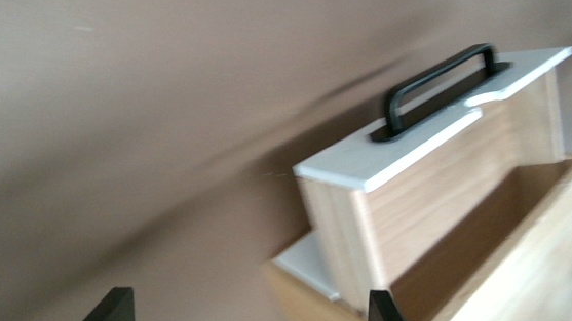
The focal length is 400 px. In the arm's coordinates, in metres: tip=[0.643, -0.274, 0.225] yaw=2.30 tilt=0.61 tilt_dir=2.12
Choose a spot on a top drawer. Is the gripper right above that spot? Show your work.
Top drawer: at (440, 127)
Going straight down, the gripper lands at: (122, 183)
Error right in the picture ≈ 0.205 m
Error up in the picture ≈ 0.045 m
Picture right, in the arm's axes = (cos(yaw), sin(yaw)) = (cos(2.30), sin(2.30)) = (-0.666, 0.746)
Picture up, in the arm's axes = (-sin(yaw), cos(yaw)) = (-0.746, -0.666)
Move = error right × picture right + error up × picture up = 0.205 × (-0.666, 0.746) + 0.045 × (-0.746, -0.666) = (-0.170, 0.123) m
New position = tip + move = (0.643, -0.274) + (-0.170, 0.123) = (0.473, -0.151) m
Length of the move = √((-0.170)² + 0.123²) = 0.210 m
Lined up (within 0.02 m)? 0.210 ≥ 0.02, so no
